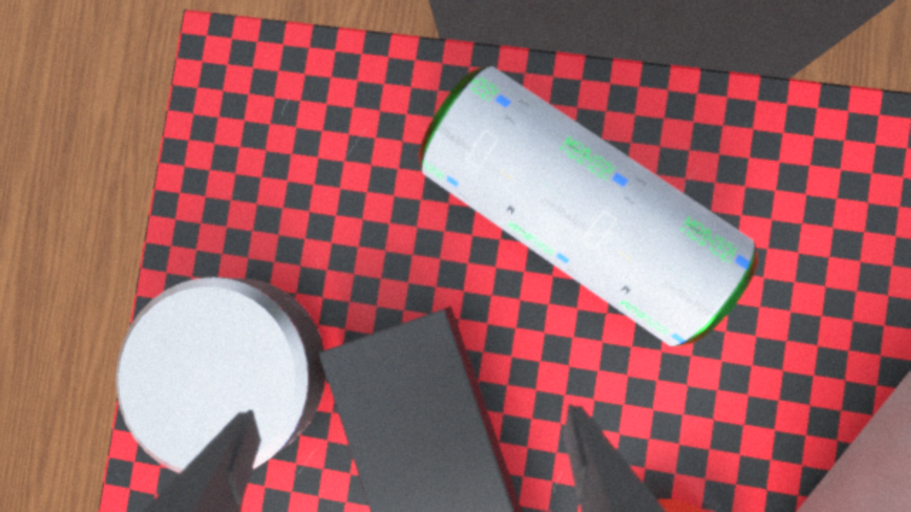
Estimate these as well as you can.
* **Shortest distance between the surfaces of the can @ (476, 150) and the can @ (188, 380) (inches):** 3.3 inches
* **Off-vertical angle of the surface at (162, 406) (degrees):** 90°
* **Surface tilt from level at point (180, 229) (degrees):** 0°
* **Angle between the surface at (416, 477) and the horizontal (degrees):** 0°
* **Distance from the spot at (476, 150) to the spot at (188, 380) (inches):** 6.0 inches
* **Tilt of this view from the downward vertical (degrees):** 6°
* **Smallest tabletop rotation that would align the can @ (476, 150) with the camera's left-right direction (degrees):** 36°
